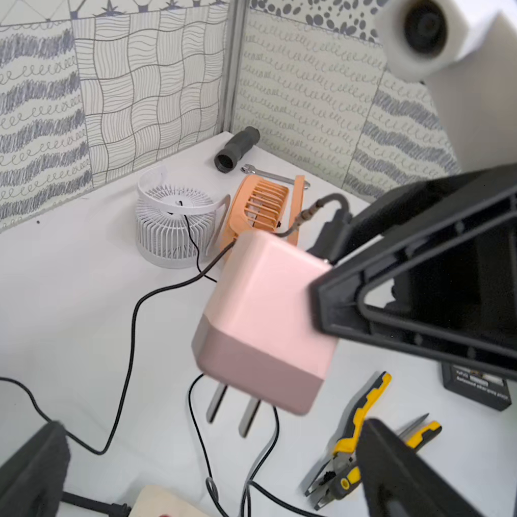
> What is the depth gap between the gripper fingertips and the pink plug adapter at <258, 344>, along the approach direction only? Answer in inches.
1.0 in.
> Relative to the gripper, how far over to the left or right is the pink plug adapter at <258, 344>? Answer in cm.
1.5 cm to the right.
